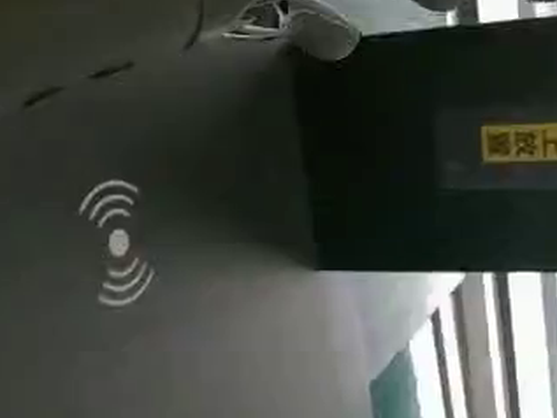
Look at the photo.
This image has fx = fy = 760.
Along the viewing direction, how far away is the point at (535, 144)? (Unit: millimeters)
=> around 365 millimeters
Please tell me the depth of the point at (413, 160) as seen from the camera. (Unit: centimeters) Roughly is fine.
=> around 40 centimeters
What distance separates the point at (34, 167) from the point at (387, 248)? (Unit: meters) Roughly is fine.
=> around 0.21 meters
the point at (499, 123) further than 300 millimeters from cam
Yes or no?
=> yes
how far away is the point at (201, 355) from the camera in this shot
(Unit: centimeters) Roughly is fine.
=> around 35 centimeters
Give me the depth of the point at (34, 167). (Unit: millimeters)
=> around 265 millimeters
